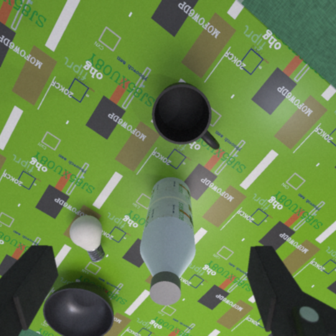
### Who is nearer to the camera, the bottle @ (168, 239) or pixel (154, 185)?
Comparing the bottle @ (168, 239) and pixel (154, 185), the smaller distance from the camera belongs to the bottle @ (168, 239).

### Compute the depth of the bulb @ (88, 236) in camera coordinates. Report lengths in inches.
Seen from the camera, the bulb @ (88, 236) lies at a depth of 16.5 inches.

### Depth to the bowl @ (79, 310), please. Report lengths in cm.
From the viewpoint of this photo, the bowl @ (79, 310) is 53.5 centimeters away.

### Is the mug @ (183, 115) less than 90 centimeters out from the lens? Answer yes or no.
Yes

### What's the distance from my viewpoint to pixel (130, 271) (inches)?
Pixel (130, 271) is at a depth of 19.8 inches.

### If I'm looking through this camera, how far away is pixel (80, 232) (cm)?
Pixel (80, 232) lies at roughly 41.8 centimeters from the camera.

